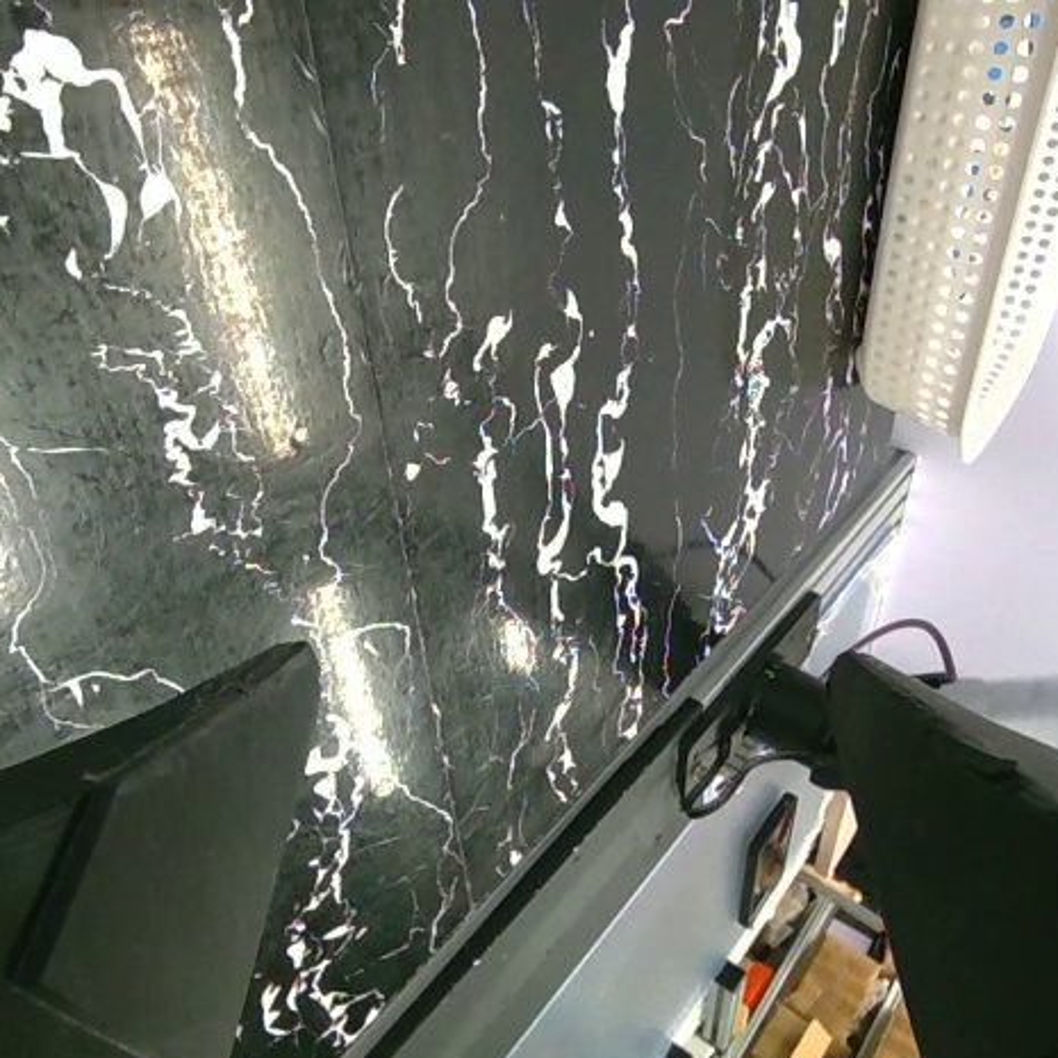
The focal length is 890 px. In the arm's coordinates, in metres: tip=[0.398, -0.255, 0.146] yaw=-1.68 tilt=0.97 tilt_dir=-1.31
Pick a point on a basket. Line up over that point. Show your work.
Basket: at (1020, 85)
Where the gripper would land: (140, 457)
Error right in the image ≈ 0.430 m
Error up in the image ≈ 0.065 m
Image right, in the arm's axes = (cos(yaw), sin(yaw)) = (cos(-1.68), sin(-1.68)) = (-0.109, -0.994)
Image up, in the arm's axes = (-sin(yaw), cos(yaw)) = (0.994, -0.109)
Move = error right × image right + error up × image up = 0.430 × (-0.109, -0.994) + 0.065 × (0.994, -0.109) = (0.018, -0.435) m
Goal = tip + move = (0.398, -0.255) + (0.018, -0.435) = (0.416, -0.690) m
Distance to move = √(0.018² + (-0.435)²) = 0.435 m
Lined up before moving (within 0.02 m)? 0.435 ≥ 0.02, so no
